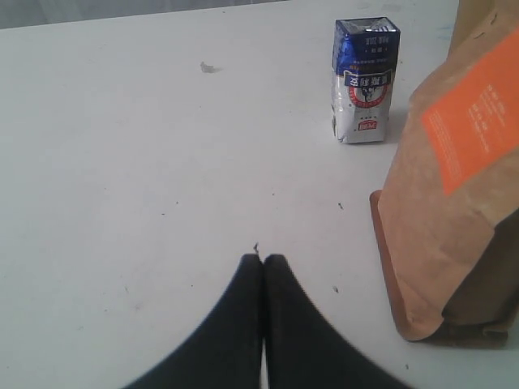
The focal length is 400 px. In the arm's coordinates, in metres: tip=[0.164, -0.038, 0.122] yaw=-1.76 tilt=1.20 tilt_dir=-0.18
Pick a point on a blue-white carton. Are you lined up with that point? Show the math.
Blue-white carton: at (365, 81)
Where the gripper would land, going straight down: below the picture
Offset right in the picture ~ 0.083 m
Offset up in the picture ~ 0.222 m
Picture right, in the arm's axes = (cos(yaw), sin(yaw)) = (cos(-1.76), sin(-1.76)) = (-0.188, -0.982)
Picture up, in the arm's axes = (-sin(yaw), cos(yaw)) = (0.982, -0.188)
Move = offset right * picture right + offset up * picture up = 0.083 * (-0.188, -0.982) + 0.222 * (0.982, -0.188) = (0.202, -0.123) m
Target = tip + move = (0.164, -0.038) + (0.202, -0.123) = (0.366, -0.161) m
Length of the move = sqrt(0.202**2 + (-0.123)**2) = 0.237 m
Lined up (within 0.02 m)? 0.237 >= 0.02, so no
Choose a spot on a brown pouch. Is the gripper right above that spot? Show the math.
Brown pouch: at (462, 186)
Where the gripper would land, going straight down: below the picture
Offset right in the picture ~ 0.086 m
Offset up in the picture ~ 0.059 m
Picture right, in the arm's axes = (cos(yaw), sin(yaw)) = (cos(-1.76), sin(-1.76)) = (-0.188, -0.982)
Picture up, in the arm's axes = (-sin(yaw), cos(yaw)) = (0.982, -0.188)
Move = offset right * picture right + offset up * picture up = 0.086 * (-0.188, -0.982) + 0.059 * (0.982, -0.188) = (0.042, -0.096) m
Target = tip + move = (0.164, -0.038) + (0.042, -0.096) = (0.206, -0.134) m
Length of the move = sqrt(0.042**2 + (-0.096)**2) = 0.105 m
Lined up (within 0.02 m)? 0.105 >= 0.02, so no
